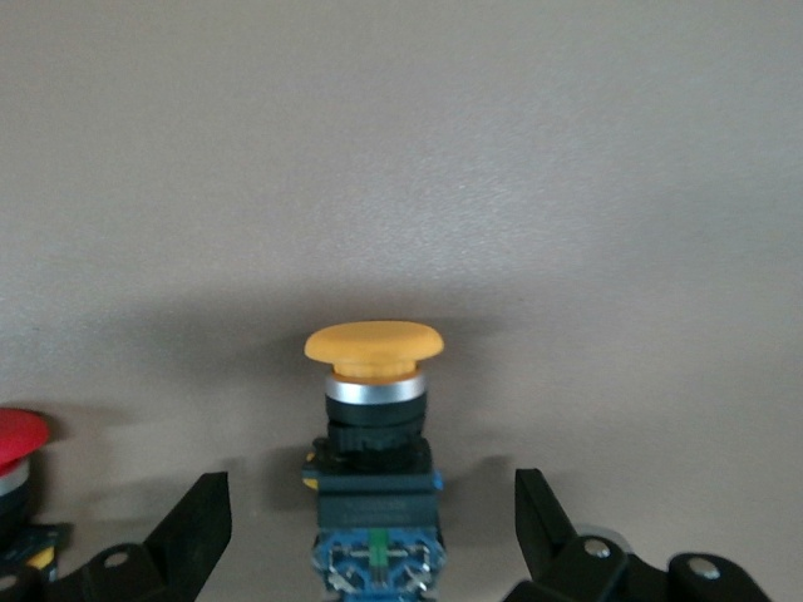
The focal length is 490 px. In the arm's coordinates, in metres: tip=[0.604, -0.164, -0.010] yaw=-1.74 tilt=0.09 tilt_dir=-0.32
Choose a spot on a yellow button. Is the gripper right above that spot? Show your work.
Yellow button: at (374, 413)
Going straight down, the gripper lands at: (372, 479)
Error right in the image ~ 0.002 m
Error up in the image ~ 0.029 m
Image right, in the arm's axes = (cos(yaw), sin(yaw)) = (cos(-1.74), sin(-1.74)) = (-0.168, -0.986)
Image up, in the arm's axes = (-sin(yaw), cos(yaw)) = (0.986, -0.168)
Move = error right * image right + error up * image up = 0.002 * (-0.168, -0.986) + 0.029 * (0.986, -0.168) = (0.028, -0.007) m
New position = tip + move = (0.604, -0.164) + (0.028, -0.007) = (0.632, -0.171) m
Length of the move = sqrt(0.028**2 + (-0.007)**2) = 0.029 m
Lined up (within 0.02 m)? 0.029 >= 0.02, so no
